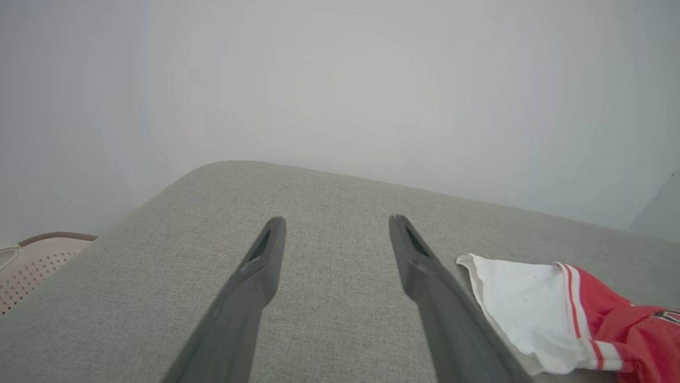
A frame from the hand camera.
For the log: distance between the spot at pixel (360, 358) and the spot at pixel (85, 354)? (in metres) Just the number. 0.208
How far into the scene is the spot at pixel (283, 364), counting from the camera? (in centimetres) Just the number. 19.3
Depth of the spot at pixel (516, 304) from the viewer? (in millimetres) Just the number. 251
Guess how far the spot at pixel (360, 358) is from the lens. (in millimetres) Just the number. 201
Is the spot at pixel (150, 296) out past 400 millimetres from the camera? No
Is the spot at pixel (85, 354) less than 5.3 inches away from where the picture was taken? No
